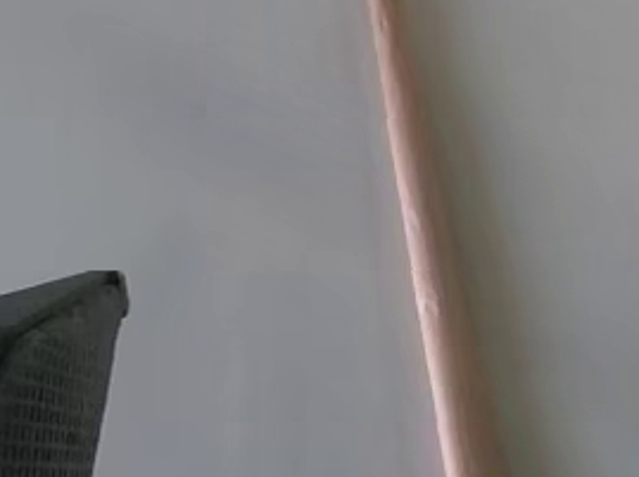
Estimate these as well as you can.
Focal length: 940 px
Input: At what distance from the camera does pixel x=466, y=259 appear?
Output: 14.3 centimetres
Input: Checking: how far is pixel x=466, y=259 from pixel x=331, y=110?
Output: 3.4 centimetres
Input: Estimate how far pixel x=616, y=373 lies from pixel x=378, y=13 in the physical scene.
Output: 7.2 centimetres
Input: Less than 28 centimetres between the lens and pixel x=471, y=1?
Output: Yes
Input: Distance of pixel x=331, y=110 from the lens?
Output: 15.5 centimetres
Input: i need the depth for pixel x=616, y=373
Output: 13.3 centimetres
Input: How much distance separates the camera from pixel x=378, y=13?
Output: 16.0 centimetres
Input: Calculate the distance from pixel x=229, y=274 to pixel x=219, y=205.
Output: 1.2 centimetres
